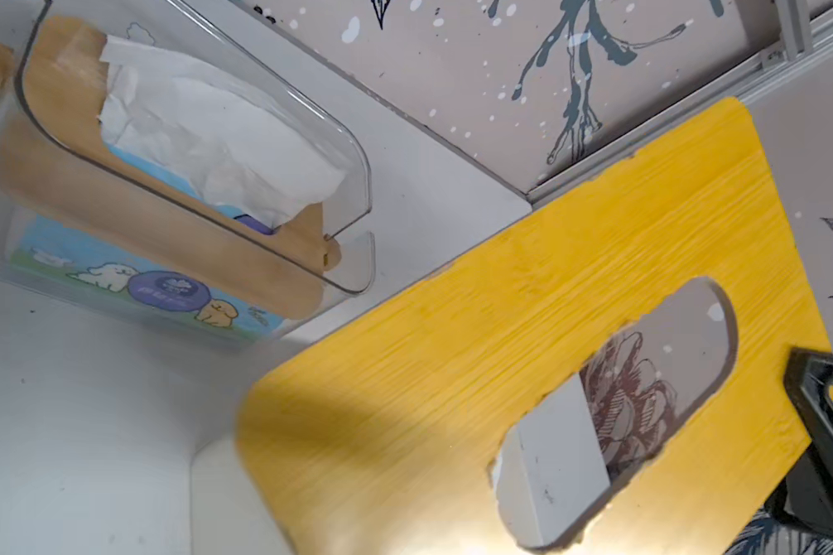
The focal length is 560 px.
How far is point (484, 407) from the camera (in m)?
0.147
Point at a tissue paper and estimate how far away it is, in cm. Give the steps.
Pixel: (198, 122)
Opposite edges: (187, 181), (239, 80)
Apparent size = sqrt((239 - 187)^2 + (181 - 80)^2) = 114 px
Actual size ≈ 5.6 cm
Depth = focal length * actual size / apparent size = 560 * 5.6 / 114 = 27.5 cm
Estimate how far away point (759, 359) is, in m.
0.202
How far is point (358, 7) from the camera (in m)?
0.592
